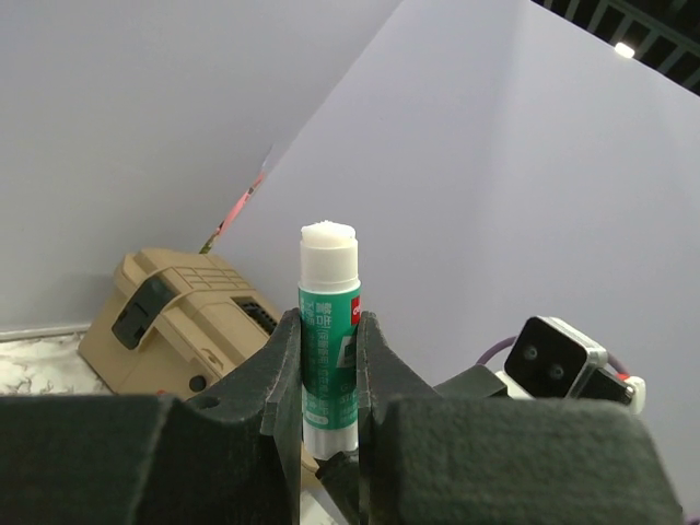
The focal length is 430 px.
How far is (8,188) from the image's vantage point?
505 millimetres

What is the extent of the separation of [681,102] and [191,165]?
82.9 cm

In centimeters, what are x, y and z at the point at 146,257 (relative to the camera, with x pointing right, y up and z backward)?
(-31.7, 1.5, -65.0)

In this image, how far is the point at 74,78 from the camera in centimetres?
48.0

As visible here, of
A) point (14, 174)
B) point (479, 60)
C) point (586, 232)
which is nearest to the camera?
point (14, 174)

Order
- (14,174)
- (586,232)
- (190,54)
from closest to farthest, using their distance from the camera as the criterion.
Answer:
(14,174), (190,54), (586,232)

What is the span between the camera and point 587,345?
0.23 meters

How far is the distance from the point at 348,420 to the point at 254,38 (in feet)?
2.14

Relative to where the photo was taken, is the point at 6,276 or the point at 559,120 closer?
the point at 6,276

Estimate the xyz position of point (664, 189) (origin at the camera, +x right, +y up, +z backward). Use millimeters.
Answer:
(519, 130, -708)

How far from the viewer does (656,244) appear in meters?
0.71

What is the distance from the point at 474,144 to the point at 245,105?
41.6 cm

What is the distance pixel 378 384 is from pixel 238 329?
0.60 metres

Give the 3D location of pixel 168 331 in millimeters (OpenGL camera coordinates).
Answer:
(-262, -91, -606)

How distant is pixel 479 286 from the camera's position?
780 millimetres

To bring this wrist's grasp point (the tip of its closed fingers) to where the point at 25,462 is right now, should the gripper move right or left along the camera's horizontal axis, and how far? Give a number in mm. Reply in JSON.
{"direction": "left", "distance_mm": 17}

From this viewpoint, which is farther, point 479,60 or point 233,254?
point 233,254

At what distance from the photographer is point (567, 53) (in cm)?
76.0

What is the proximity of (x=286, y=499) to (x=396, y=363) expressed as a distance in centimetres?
3.5

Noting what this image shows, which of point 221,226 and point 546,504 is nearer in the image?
point 546,504

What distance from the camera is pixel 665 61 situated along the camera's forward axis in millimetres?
2651

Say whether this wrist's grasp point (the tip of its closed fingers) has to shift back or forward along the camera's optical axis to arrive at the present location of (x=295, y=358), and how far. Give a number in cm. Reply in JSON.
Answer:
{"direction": "back", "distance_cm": 4.9}

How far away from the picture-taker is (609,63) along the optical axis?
0.74 metres

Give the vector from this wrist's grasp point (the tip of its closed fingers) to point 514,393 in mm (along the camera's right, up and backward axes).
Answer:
(103, -57, -108)

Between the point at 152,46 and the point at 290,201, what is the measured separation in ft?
1.33

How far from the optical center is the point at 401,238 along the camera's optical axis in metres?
0.82

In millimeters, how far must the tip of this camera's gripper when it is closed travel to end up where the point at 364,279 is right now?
687
